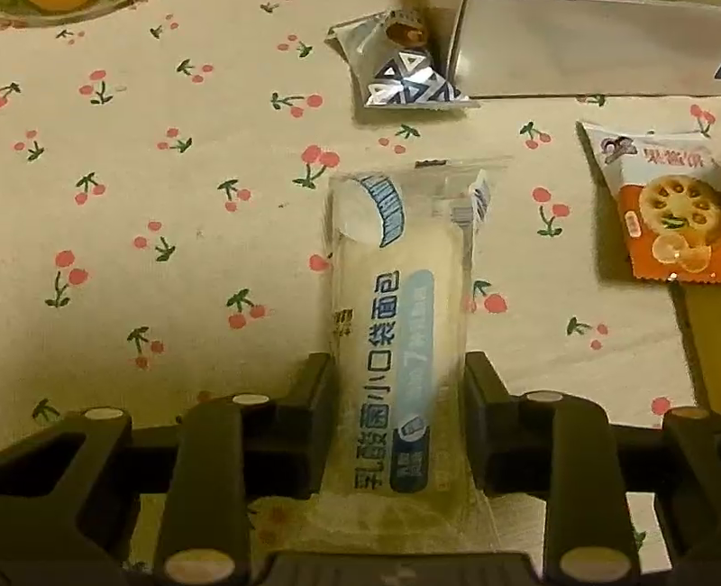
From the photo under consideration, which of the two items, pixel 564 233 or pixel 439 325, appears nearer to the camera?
pixel 439 325

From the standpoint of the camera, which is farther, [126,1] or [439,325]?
[126,1]

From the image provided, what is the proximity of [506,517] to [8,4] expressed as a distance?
0.259 m

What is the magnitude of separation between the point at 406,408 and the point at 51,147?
0.148 m

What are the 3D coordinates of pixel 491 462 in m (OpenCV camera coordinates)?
(0.021, 0.027, 0.104)

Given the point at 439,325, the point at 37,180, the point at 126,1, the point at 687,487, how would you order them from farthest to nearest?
the point at 126,1, the point at 37,180, the point at 439,325, the point at 687,487

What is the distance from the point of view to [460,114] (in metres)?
0.224

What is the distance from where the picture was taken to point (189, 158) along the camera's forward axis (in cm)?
20.8

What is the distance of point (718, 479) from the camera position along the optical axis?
73 millimetres

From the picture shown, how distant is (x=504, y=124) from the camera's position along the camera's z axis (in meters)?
0.223

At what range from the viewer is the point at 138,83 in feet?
0.731

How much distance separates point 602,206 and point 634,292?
3.2 centimetres

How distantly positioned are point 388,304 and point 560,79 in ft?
0.386

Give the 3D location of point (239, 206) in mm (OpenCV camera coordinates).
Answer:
(-37, -26, 200)

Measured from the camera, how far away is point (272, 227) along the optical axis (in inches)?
7.77

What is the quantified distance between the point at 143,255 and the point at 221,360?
0.135 ft

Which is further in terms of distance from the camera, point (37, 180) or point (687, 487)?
point (37, 180)

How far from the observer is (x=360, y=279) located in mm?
163

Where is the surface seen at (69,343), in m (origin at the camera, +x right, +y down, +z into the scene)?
(-0.081, 0.016, 0.175)

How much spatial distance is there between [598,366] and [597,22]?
11.1 cm

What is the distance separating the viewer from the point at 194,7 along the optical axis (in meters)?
0.244

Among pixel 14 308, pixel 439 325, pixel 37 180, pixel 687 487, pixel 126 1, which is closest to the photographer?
pixel 687 487

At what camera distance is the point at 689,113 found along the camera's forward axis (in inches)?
9.08
